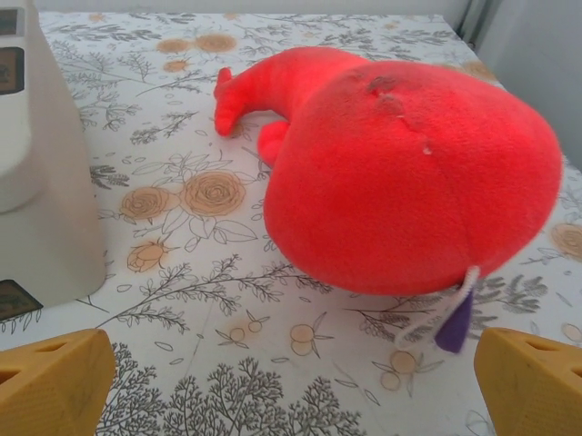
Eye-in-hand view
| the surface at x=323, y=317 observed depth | 17.5cm. |
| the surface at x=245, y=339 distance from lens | 16.6cm. |
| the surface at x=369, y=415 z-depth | 14.9cm. |
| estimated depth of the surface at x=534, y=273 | 19.8cm. |
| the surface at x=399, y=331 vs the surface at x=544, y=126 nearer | The surface at x=544, y=126. |
